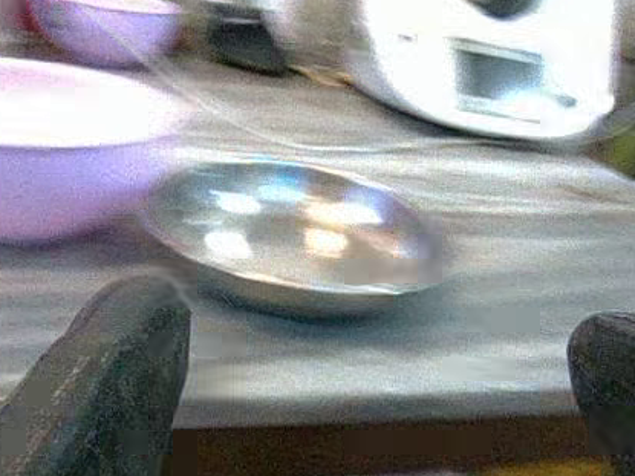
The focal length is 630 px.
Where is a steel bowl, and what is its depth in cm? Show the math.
Position in the image: (296, 234)
Edge pixels: (141, 223), (440, 253)
Apparent size = √((440 - 141)² + (253 - 223)²) = 301 px
Real size ≈ 16.2 cm
Distance from the camera = focal length × real size / apparent size = 630 × 16.2 / 301 = 33.9 cm
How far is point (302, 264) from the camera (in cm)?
35.3
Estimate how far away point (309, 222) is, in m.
0.377
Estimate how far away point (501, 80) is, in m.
0.671
